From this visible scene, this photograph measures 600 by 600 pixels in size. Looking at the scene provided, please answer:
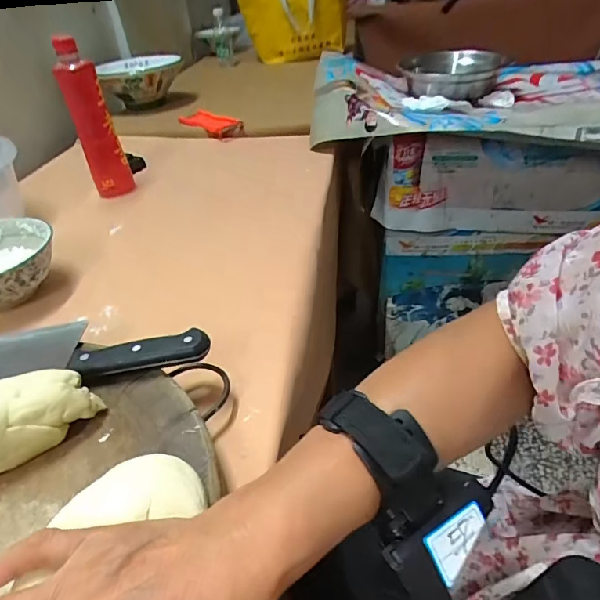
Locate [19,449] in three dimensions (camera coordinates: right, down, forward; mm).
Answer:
(-181, 96, 284)

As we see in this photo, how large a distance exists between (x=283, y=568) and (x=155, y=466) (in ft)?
0.347

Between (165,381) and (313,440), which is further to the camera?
(165,381)

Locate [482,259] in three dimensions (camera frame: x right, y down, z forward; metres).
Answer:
(0.377, -0.084, 0.915)

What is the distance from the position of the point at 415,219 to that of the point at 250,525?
0.758 m

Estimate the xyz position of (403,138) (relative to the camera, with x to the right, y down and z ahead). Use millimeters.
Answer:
(180, -280, 762)

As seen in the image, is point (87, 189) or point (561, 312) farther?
point (87, 189)

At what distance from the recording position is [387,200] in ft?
2.947

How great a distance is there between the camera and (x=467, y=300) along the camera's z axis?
38.21 inches

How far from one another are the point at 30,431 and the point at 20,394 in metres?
0.026

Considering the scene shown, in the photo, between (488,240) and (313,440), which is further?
(488,240)

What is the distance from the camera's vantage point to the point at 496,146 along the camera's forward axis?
2.531ft

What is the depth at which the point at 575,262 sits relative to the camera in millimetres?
229

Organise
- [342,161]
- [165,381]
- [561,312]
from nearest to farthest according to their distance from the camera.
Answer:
[561,312] → [165,381] → [342,161]

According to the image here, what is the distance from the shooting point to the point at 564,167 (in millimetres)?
777

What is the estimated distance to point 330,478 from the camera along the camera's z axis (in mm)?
212

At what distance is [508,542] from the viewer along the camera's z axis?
0.307m

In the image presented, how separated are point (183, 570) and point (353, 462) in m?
0.089

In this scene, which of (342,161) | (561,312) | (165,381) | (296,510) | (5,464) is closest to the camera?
(296,510)

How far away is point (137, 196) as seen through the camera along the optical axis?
0.779m

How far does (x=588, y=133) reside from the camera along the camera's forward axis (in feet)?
2.283

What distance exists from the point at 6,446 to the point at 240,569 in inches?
7.29

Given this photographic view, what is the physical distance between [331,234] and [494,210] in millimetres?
315
